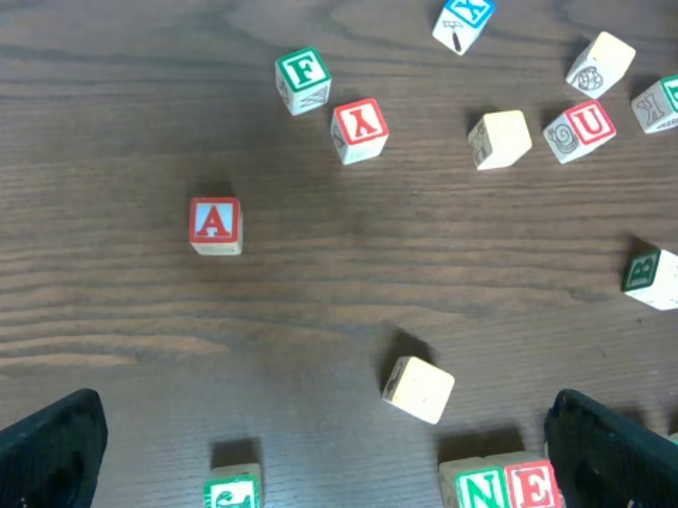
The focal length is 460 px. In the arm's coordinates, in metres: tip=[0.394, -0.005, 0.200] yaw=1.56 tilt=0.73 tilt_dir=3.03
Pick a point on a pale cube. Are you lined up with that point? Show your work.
Pale cube: at (663, 277)
Where the gripper would land if lowered straight down: (288, 393)
Gap right in the image ~ 0.245 m
Gap up in the image ~ 0.077 m
Image right, in the arm's axes = (cos(yaw), sin(yaw)) = (cos(1.56), sin(1.56)) = (0.011, 1.000)
Image up, in the arm's axes = (-sin(yaw), cos(yaw)) = (-1.000, 0.011)
Move = gap right * image right + gap up * image up = 0.245 * (0.011, 1.000) + 0.077 * (-1.000, 0.011) = (-0.074, 0.246) m
Target = tip + move = (0.394, -0.005) + (-0.074, 0.246) = (0.320, 0.241) m
Distance to move = sqrt((-0.074)**2 + 0.246**2) = 0.257 m
Lined up (within 0.02 m)? 0.257 >= 0.02, so no
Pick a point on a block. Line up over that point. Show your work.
Block: at (421, 383)
Where the gripper would land if lowered straight down: (288, 393)
Gap right in the image ~ 0.078 m
Gap up in the image ~ 0.007 m
Image right, in the arm's axes = (cos(yaw), sin(yaw)) = (cos(1.56), sin(1.56)) = (0.011, 1.000)
Image up, in the arm's axes = (-sin(yaw), cos(yaw)) = (-1.000, 0.011)
Move = gap right * image right + gap up * image up = 0.078 * (0.011, 1.000) + 0.007 * (-1.000, 0.011) = (-0.006, 0.078) m
Target = tip + move = (0.394, -0.005) + (-0.006, 0.078) = (0.388, 0.073) m
Distance to move = sqrt((-0.006)**2 + 0.078**2) = 0.078 m
Lined up before the move (within 0.02 m)? 0.078 >= 0.02, so no
